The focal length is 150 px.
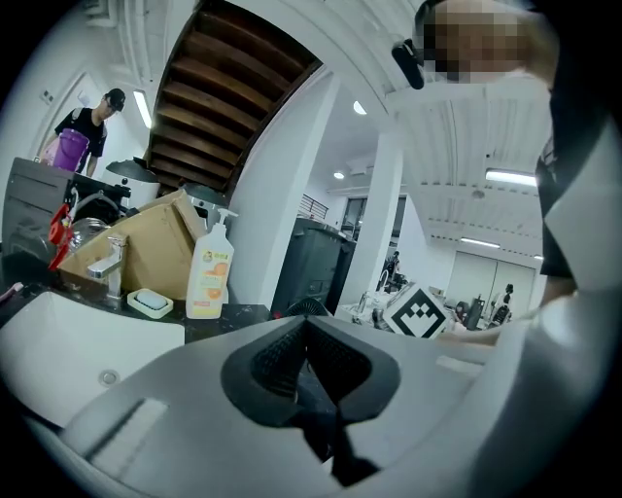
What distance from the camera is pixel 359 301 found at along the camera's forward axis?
125.3 centimetres

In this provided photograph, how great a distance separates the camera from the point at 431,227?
3.840 m

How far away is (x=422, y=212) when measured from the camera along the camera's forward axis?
3.127 meters

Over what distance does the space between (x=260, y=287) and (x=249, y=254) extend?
0.345 m

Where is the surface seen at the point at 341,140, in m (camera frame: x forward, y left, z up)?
(2.378, -0.597, 2.012)

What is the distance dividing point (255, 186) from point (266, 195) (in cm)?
45.1

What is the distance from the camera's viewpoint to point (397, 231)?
18.632ft

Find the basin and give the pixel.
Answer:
[67,343]

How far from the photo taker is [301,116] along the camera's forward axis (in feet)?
3.357

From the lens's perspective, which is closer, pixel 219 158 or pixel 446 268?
pixel 219 158

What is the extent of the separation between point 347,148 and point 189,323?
3.299 m

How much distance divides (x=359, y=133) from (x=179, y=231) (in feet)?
9.377

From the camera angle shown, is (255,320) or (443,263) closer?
(255,320)

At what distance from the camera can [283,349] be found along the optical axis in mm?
78

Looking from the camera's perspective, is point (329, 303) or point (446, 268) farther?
point (446, 268)

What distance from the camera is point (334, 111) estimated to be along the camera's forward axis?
175.0cm

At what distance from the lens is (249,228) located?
118.9 cm

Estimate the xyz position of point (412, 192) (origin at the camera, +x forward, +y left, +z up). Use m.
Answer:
(2.460, -2.030, 1.092)
